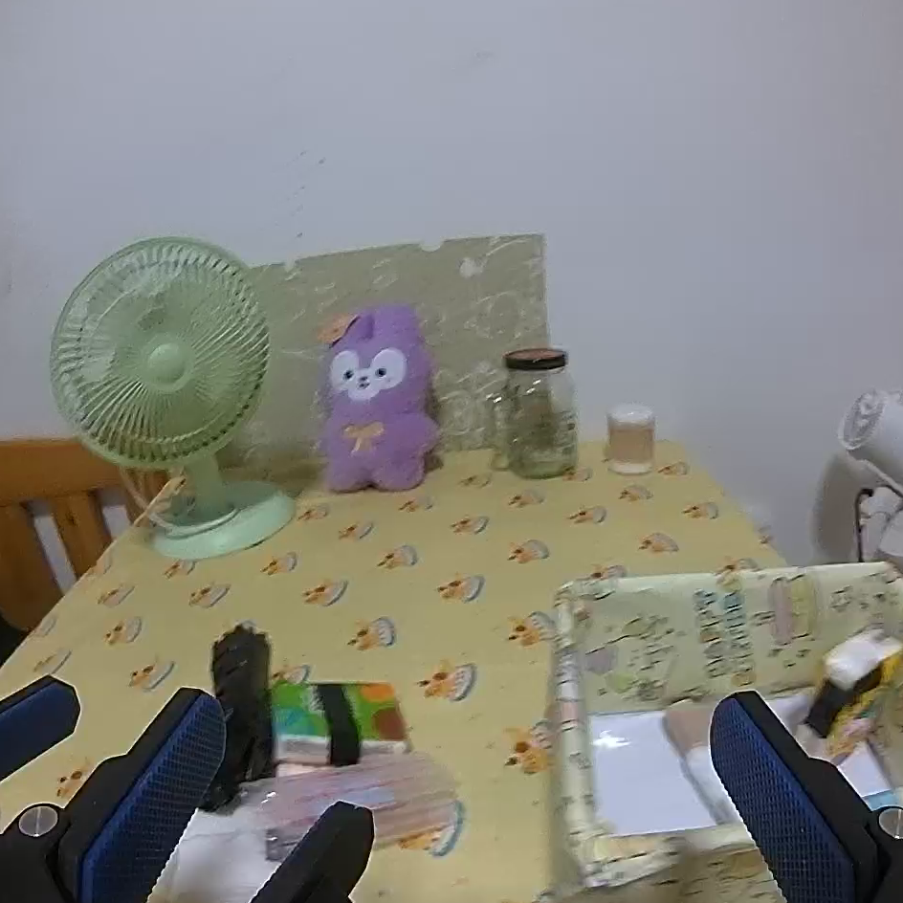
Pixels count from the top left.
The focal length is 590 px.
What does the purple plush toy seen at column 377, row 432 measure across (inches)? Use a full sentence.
The real-world width of the purple plush toy seen at column 377, row 432 is close to 4.6 inches.
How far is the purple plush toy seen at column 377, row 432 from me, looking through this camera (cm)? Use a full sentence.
The estimated depth of the purple plush toy seen at column 377, row 432 from the camera is 65.6 centimeters.
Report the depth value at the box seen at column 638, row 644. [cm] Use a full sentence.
The camera sees the box seen at column 638, row 644 at a depth of 30.0 centimeters.
